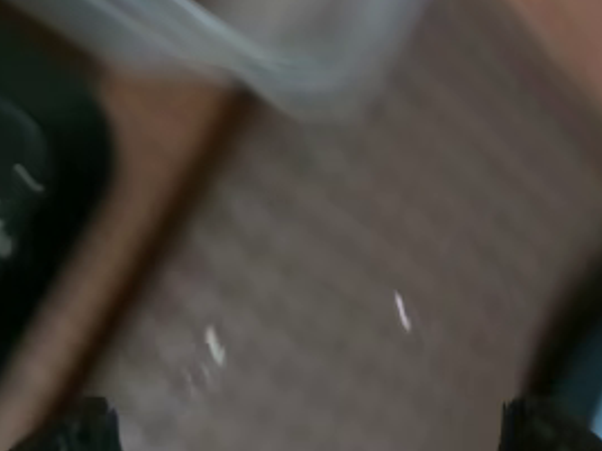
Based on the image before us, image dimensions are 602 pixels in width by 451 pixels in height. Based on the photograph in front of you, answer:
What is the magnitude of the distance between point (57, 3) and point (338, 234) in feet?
0.440

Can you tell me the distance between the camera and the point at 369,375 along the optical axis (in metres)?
0.303

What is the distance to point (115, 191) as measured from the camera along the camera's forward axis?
24.0 cm

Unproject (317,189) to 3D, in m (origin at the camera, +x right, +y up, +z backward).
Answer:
(0.006, 0.014, -0.280)

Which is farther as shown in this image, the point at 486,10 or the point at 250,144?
the point at 486,10

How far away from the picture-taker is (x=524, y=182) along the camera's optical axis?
34.3cm

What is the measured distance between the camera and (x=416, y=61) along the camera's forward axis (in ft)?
0.984

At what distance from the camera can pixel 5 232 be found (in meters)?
0.223

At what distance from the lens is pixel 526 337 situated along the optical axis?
35.4 cm

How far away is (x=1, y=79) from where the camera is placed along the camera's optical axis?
0.712 ft

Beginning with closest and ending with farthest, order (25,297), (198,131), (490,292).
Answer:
(25,297)
(198,131)
(490,292)

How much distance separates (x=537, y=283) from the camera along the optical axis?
354 millimetres

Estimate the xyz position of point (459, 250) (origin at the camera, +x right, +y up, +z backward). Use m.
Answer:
(0.070, -0.011, -0.324)

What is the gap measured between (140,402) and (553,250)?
0.213m

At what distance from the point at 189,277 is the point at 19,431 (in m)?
0.072

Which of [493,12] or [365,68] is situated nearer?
[365,68]

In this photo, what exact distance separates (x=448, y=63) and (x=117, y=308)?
0.170m

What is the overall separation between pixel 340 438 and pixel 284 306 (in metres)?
0.063

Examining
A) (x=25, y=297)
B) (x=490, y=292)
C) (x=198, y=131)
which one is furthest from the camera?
(x=490, y=292)

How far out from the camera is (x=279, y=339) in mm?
279

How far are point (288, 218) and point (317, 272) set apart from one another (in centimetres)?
2.5

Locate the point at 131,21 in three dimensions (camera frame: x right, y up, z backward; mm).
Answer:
(-52, 63, -222)

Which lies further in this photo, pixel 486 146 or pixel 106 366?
pixel 486 146
